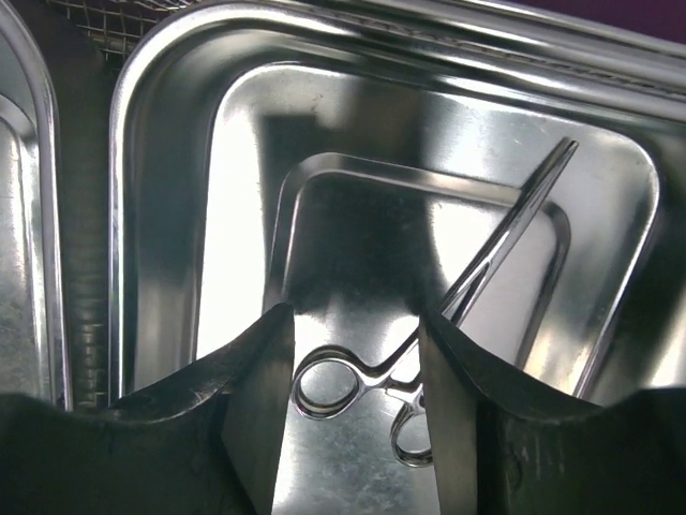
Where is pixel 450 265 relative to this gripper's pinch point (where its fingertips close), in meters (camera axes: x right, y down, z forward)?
(0.032, -0.017, 0.004)

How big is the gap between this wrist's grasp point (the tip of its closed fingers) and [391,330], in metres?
0.019

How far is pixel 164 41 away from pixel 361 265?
8.6cm

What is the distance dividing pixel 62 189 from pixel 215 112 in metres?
0.052

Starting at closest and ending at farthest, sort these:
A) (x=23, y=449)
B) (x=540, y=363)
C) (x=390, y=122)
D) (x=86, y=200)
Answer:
(x=23, y=449) → (x=86, y=200) → (x=390, y=122) → (x=540, y=363)

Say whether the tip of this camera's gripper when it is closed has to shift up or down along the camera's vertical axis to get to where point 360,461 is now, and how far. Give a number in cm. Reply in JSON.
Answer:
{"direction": "down", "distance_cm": 6.3}

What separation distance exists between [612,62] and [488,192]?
70 millimetres

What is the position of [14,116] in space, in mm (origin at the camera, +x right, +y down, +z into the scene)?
(-99, -43, 144)

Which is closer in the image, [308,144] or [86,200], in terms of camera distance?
[86,200]

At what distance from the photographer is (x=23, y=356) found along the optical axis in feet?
0.568

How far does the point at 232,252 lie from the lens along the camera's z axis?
6.11 inches

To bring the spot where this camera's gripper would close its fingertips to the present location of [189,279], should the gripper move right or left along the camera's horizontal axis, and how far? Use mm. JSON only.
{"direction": "left", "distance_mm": 54}

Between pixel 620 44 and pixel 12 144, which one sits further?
pixel 12 144

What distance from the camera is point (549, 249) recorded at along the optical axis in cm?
15.1

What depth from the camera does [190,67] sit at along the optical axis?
0.115 m

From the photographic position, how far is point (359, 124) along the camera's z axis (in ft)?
0.456

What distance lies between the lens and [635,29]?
0.437ft

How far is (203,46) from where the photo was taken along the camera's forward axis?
0.112 metres

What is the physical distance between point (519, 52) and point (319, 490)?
0.179 m

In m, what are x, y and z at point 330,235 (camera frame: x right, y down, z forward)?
(-0.004, -0.007, 0.151)

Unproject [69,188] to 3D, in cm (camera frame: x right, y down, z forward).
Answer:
(-5.9, -1.5, 10.2)

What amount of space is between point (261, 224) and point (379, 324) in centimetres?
5.3

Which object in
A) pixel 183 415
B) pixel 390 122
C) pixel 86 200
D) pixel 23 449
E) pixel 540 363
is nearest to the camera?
pixel 23 449

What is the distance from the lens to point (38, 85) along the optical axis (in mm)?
92

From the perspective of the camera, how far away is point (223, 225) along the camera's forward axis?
15.2cm

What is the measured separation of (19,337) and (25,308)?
13 millimetres
